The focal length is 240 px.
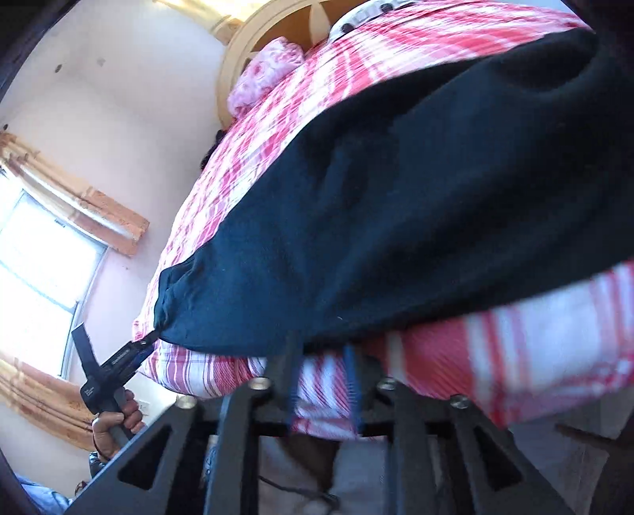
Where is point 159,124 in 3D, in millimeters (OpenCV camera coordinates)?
(-1515, -1398, 1608)

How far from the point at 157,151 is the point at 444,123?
2420mm

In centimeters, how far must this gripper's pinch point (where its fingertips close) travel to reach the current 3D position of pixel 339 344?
1.4

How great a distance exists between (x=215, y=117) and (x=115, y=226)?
48.72 inches

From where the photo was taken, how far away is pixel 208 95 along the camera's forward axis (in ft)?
4.83

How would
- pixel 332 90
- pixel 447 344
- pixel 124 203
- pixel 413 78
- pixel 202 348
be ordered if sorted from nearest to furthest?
1. pixel 447 344
2. pixel 413 78
3. pixel 202 348
4. pixel 332 90
5. pixel 124 203

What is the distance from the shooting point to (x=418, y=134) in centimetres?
12.9

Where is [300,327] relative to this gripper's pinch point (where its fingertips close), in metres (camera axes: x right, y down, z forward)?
(-0.013, -0.001, 0.025)

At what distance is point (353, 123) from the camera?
0.17m

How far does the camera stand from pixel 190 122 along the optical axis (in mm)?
1659

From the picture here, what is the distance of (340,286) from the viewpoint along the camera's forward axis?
14.2 cm

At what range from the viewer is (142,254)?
4.640ft

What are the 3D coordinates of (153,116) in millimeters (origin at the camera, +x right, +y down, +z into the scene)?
(-1546, -1460, 1522)

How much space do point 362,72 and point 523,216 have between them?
38.7 cm

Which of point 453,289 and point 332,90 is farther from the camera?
point 332,90

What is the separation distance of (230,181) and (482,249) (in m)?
0.52

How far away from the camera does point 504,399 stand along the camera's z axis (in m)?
0.08

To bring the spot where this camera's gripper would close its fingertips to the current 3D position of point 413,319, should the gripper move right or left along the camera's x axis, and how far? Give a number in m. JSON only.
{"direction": "right", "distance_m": 0.047}

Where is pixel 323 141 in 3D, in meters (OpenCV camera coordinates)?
(0.004, -0.107, 0.179)

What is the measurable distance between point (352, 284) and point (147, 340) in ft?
1.16

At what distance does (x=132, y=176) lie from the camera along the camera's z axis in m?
1.43

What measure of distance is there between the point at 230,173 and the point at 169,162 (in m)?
1.85

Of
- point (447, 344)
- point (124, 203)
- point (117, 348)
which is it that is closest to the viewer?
point (447, 344)

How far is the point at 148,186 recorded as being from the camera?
154.6cm

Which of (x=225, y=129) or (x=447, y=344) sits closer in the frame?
(x=447, y=344)

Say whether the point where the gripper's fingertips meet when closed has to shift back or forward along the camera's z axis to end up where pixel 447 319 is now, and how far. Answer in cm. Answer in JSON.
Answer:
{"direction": "back", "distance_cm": 2.1}

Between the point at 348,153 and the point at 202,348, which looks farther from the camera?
the point at 202,348
